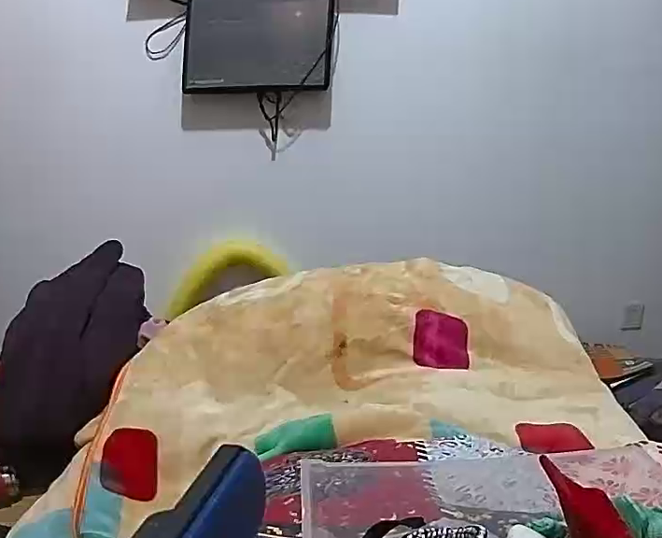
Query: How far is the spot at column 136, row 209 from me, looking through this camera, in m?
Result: About 1.59 metres.
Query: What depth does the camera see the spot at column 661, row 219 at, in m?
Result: About 1.69 metres.
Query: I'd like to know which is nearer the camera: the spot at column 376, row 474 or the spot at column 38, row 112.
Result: The spot at column 376, row 474.
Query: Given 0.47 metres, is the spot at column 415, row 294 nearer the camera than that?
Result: Nope.
